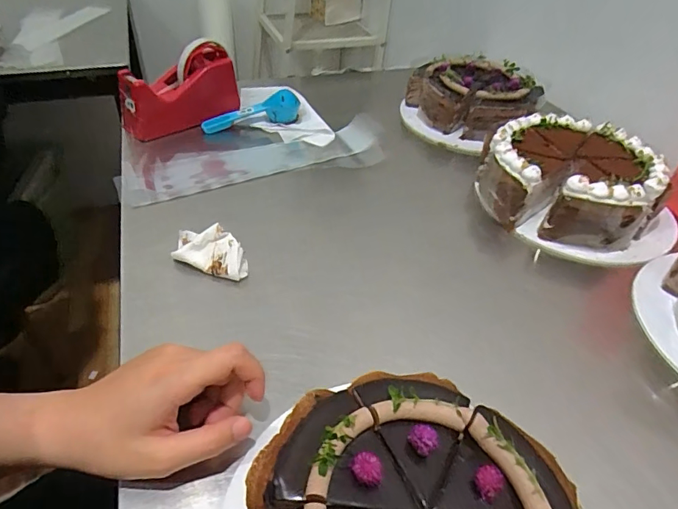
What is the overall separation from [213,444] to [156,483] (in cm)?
4.9

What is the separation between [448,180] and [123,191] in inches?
15.62

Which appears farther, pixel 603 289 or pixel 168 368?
pixel 603 289

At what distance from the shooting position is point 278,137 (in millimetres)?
608

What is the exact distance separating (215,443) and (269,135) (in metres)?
0.445

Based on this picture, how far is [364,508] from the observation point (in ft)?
0.758

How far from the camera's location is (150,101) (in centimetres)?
55.6

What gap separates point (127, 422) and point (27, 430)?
0.223 ft

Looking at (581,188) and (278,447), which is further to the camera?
(581,188)

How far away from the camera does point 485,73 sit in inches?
26.99

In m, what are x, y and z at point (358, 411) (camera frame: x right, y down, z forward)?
(0.011, 0.088, 0.259)

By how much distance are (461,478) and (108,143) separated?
2.998 feet

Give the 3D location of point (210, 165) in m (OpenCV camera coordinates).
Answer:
(-0.158, -0.109, 0.536)

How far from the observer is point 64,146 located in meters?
0.925

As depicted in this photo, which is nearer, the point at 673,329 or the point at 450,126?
the point at 673,329

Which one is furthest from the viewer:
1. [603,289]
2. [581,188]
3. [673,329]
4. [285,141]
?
[285,141]

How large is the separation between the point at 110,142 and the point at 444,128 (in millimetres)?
671

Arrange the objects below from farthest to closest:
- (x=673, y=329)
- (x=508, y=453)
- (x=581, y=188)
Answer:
(x=581, y=188) > (x=673, y=329) > (x=508, y=453)

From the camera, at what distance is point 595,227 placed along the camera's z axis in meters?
0.461

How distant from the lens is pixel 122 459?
0.258 meters

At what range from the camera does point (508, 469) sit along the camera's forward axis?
246 millimetres

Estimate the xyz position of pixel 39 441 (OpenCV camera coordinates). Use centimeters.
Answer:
(-17.7, 11.0, 26.1)

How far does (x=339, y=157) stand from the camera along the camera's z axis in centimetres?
58.0
